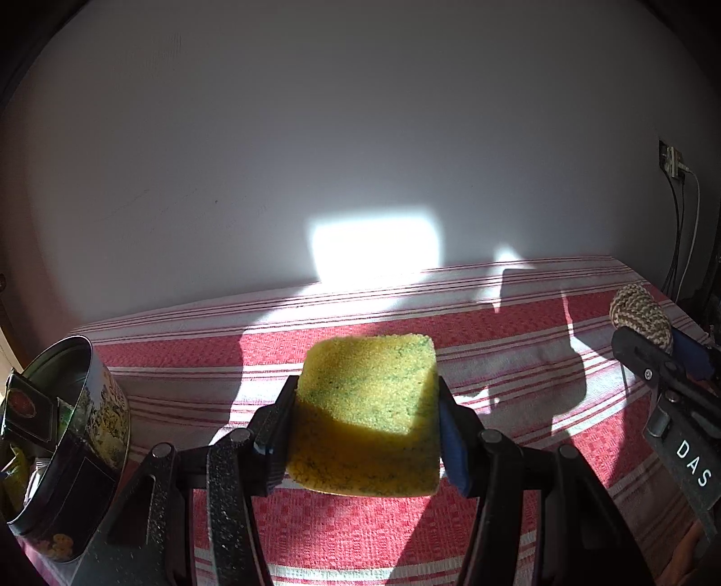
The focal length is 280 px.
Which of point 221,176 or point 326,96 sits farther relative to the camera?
point 221,176

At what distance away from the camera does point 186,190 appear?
0.296 metres

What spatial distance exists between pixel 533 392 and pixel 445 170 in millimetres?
281

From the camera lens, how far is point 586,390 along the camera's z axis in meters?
0.170

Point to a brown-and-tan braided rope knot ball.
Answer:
(638, 311)

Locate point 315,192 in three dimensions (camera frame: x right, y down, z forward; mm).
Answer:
(-59, -148, 321)

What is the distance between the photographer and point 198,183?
0.294 m

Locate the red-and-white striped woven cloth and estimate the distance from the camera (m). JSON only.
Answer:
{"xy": [517, 355], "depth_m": 0.219}

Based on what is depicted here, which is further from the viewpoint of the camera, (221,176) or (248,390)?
(221,176)

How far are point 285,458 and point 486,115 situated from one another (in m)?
0.407

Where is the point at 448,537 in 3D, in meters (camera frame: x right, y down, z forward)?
(0.047, 0.123, 0.107)

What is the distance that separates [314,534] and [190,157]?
1.359ft

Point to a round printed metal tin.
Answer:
(74,450)

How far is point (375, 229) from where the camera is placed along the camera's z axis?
0.353 metres

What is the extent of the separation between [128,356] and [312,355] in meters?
0.334

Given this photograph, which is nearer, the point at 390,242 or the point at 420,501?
the point at 420,501

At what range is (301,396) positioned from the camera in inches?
3.96

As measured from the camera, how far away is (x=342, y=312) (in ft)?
1.012

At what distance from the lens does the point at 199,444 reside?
0.169 metres

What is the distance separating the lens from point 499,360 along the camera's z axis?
219mm
